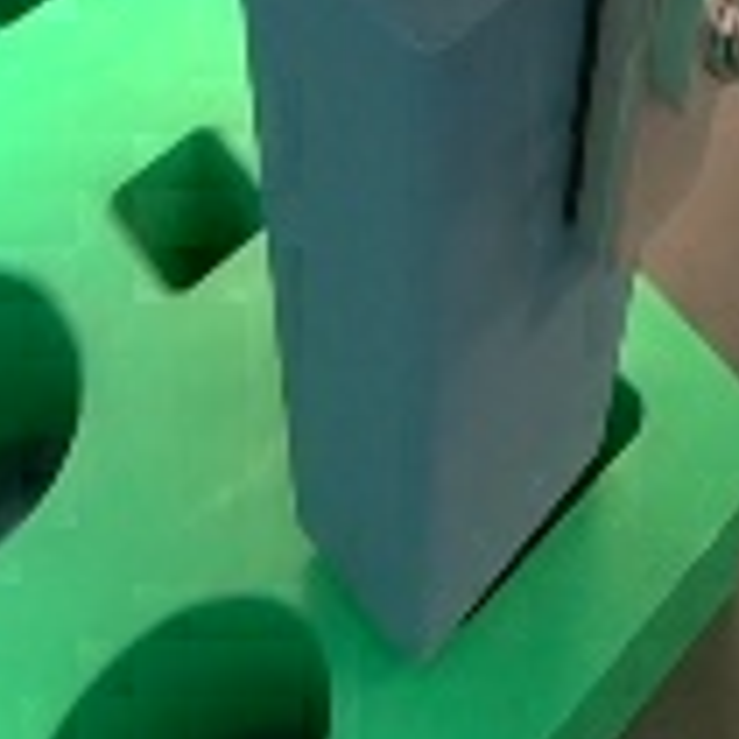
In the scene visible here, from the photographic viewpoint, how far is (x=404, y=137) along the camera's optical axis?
111 mm

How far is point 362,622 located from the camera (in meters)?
0.192

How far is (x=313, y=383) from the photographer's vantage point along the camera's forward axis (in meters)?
0.158

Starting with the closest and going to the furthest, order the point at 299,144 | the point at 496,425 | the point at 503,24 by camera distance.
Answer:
the point at 503,24 → the point at 299,144 → the point at 496,425

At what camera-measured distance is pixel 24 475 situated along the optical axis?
25.9 centimetres

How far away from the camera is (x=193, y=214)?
253 millimetres

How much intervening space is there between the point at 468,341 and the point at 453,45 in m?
0.038

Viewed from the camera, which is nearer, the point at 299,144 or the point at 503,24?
the point at 503,24

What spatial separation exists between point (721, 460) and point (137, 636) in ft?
0.352

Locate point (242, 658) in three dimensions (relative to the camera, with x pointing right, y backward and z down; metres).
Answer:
(-0.023, -0.209, 0.040)

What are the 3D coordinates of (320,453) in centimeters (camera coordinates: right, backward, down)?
(-0.7, -16.9, 0.9)

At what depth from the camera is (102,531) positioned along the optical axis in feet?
0.660

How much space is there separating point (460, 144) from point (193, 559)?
0.104 meters

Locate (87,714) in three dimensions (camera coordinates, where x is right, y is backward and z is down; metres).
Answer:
(-0.047, -0.193, 0.044)

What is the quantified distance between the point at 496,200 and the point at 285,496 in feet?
0.298

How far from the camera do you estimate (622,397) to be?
0.703 ft

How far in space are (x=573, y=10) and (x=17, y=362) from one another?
166 mm

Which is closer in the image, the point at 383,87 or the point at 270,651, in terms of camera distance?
the point at 383,87

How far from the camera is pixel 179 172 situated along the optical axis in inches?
9.63

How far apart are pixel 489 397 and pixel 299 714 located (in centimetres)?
9.3

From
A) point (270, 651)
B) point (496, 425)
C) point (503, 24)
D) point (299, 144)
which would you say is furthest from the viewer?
point (270, 651)

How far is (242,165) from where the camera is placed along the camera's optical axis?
0.240 m
